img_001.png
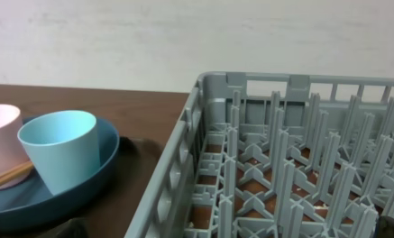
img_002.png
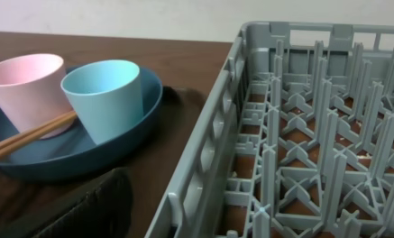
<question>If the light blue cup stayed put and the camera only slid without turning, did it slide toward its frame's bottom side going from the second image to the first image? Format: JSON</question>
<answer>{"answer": "no"}</answer>
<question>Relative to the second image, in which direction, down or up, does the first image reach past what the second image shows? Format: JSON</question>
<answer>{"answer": "up"}</answer>
